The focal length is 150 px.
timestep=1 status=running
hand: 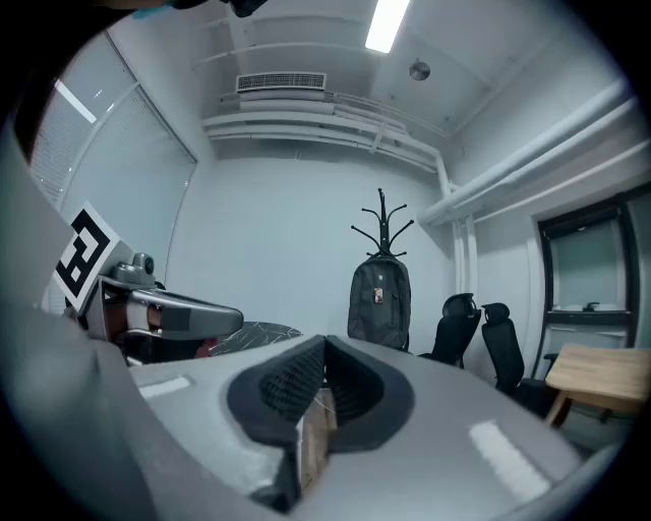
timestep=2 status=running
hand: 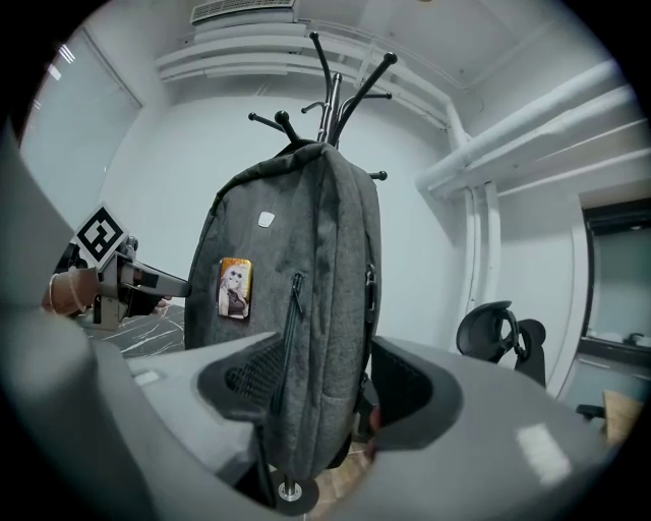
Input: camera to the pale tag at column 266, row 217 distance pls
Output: 0.19 metres
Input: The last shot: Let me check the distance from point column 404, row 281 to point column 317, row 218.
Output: 1.17 metres
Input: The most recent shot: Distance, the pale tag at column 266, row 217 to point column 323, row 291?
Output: 0.14 metres
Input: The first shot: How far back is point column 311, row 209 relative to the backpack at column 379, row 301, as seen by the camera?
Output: 0.89 metres
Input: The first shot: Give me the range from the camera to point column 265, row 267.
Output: 1.46 metres
